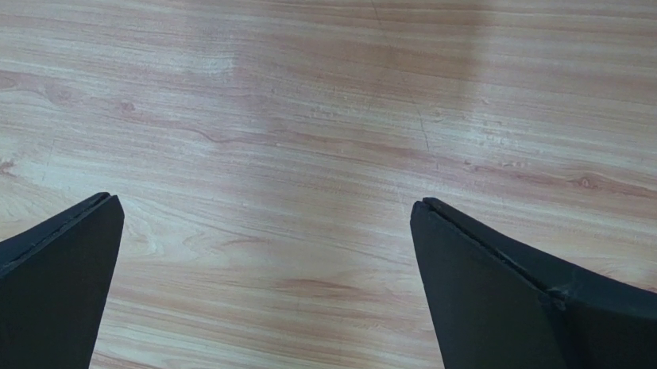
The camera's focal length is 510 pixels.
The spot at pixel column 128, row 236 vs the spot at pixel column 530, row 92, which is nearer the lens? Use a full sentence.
Comparing the spot at pixel column 128, row 236 with the spot at pixel column 530, row 92, the nearer to the camera is the spot at pixel column 530, row 92.
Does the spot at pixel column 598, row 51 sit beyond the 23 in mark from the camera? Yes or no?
No
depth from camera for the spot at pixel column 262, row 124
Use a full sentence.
Along the camera's viewing axis, the spot at pixel column 262, row 124 is 11.6 in out.
